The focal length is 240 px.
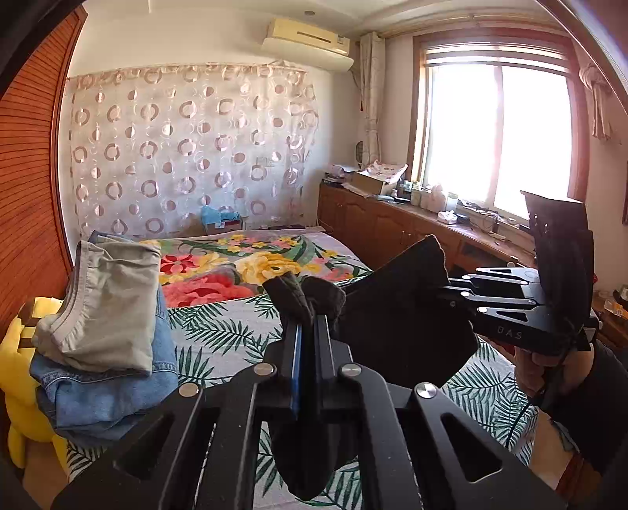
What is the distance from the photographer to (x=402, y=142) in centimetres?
184.5

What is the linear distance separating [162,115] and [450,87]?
235.0 centimetres

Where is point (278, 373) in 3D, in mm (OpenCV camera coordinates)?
(-10, 37, 76)

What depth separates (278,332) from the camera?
36.9 centimetres

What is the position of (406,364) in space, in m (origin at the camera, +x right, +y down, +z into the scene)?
(0.066, 0.068, 0.144)

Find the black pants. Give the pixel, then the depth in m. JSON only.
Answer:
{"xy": [400, 326], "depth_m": 0.155}

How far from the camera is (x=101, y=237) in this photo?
0.263 meters

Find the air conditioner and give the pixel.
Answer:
(306, 39)

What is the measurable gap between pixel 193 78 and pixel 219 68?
224 millimetres

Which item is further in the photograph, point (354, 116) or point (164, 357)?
point (354, 116)

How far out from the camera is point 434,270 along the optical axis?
0.162 m

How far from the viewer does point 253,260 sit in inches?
45.48

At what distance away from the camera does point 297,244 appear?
4.633ft

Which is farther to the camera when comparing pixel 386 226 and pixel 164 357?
pixel 386 226

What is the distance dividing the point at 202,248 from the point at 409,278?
3.992 feet

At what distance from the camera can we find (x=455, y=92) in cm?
134.8

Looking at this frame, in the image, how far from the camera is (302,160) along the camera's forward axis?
6.885 feet

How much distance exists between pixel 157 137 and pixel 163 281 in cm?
131.4

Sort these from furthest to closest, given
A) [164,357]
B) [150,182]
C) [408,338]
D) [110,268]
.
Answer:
1. [150,182]
2. [110,268]
3. [164,357]
4. [408,338]
